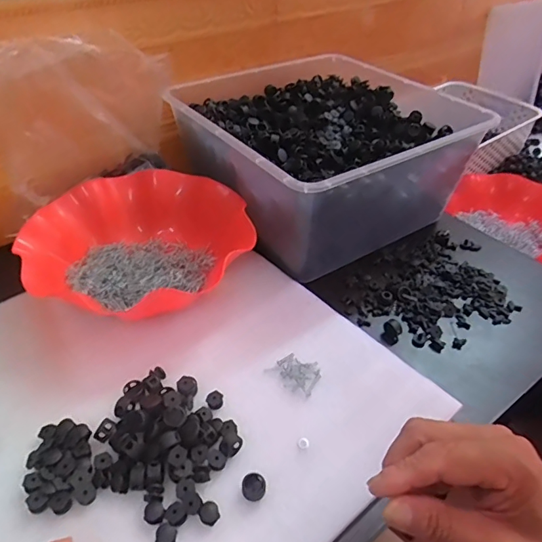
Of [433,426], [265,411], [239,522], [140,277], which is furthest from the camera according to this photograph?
[140,277]

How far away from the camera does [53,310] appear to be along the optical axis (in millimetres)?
480

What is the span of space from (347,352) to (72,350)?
25.9 cm

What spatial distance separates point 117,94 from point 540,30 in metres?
0.749

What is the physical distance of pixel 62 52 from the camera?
0.452 meters

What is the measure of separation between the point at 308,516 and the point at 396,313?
23.3 centimetres

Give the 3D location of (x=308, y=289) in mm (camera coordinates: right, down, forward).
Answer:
(39, 19, 498)

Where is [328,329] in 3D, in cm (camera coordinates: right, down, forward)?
(5.6, 5.6, 45.5)

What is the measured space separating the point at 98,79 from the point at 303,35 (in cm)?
33.3

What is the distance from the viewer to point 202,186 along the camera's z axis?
544 millimetres

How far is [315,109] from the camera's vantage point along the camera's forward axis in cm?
64.1

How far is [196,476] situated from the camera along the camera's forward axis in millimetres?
339

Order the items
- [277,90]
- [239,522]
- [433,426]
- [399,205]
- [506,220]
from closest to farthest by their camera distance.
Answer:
[433,426] → [239,522] → [399,205] → [277,90] → [506,220]

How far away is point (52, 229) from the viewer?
498 mm

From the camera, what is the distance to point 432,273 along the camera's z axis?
533 mm

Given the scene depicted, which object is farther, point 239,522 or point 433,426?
point 239,522

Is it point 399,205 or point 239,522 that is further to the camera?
point 399,205

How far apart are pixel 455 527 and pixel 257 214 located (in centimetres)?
35.0

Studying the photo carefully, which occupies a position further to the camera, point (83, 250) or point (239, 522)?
point (83, 250)

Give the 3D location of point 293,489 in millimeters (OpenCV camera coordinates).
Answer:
(17, 160, 342)

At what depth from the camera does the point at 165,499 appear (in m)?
0.330

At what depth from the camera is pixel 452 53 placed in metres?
0.926

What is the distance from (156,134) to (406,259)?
35.2 centimetres
